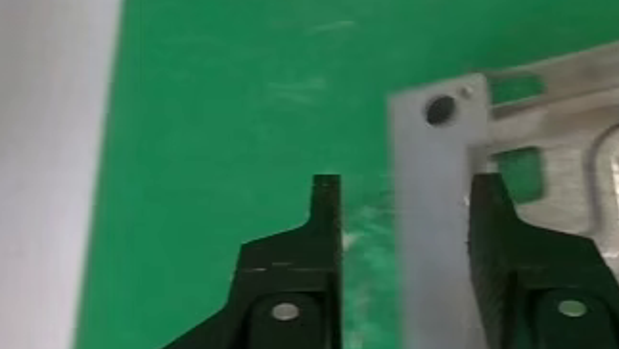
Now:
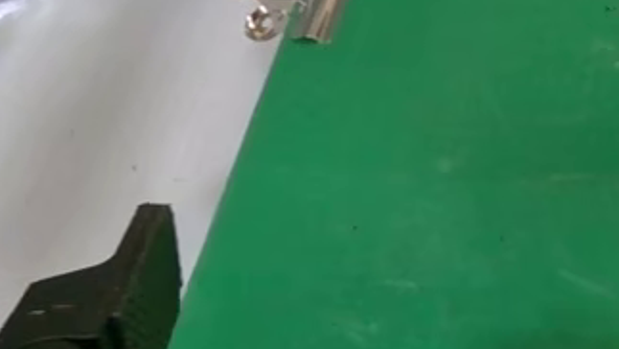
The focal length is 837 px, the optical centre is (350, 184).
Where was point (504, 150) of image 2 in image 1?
out of view
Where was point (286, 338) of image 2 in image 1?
[221, 120]
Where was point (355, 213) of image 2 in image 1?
out of view
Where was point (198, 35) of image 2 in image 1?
out of view
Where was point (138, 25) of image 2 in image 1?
out of view
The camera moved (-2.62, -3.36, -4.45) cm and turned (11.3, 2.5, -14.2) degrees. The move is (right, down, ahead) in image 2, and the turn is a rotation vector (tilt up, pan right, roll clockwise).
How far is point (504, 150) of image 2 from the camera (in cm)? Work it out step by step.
Match in image 1: out of view, so can't triangulate
Estimated depth ≈ 30.9 cm
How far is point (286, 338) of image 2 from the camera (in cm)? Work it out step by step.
Match in image 1: (221, 120)
Lens distortion: small
Corrected for the turn = (221, 120) rotated by (-11.3, -2.5, 14.2) degrees = (183, 250)
Parallax in x = 183 − 286 = -103 px
Pixels from centre = 183 − 350 = -167 px
Depth = (focal length × move right − pixels from centre × move ahead) / parallax = (837 × (-2.62) − (-167) × (-4.45)) / (-103) = (-2192.94 − 743.15) / (-103) = -2936.09 / (-103) = 28.5 cm
